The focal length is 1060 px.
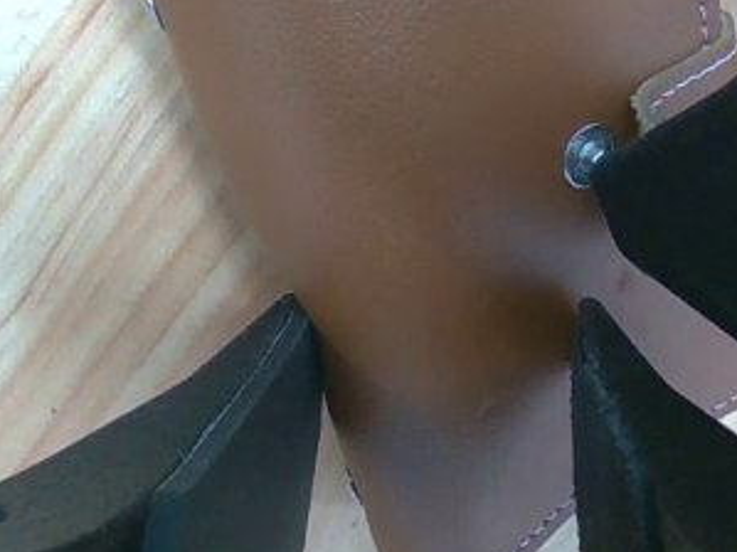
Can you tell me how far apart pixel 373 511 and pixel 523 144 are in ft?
0.186

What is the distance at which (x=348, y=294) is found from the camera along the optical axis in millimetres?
134

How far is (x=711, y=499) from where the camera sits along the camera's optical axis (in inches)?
3.05

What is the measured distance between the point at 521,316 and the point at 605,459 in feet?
0.146

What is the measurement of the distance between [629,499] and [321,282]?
0.197 feet

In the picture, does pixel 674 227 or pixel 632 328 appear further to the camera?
pixel 632 328

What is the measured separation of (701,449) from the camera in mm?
89

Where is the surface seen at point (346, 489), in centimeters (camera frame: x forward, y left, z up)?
(17.2, 0.3, -3.3)

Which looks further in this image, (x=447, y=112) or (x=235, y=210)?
(x=235, y=210)

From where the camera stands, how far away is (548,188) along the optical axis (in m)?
0.135

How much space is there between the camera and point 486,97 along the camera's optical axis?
0.416 ft

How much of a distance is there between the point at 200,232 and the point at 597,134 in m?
0.057

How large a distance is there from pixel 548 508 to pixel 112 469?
0.081m

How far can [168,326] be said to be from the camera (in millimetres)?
154

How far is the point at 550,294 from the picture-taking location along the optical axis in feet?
0.464

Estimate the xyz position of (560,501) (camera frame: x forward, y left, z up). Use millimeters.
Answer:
(155, -28, -32)

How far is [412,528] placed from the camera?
0.150 m

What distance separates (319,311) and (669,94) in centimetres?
5.4

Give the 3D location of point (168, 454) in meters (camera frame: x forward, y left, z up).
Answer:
(0.093, 0.016, -0.015)

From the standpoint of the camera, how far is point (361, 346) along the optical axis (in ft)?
0.451
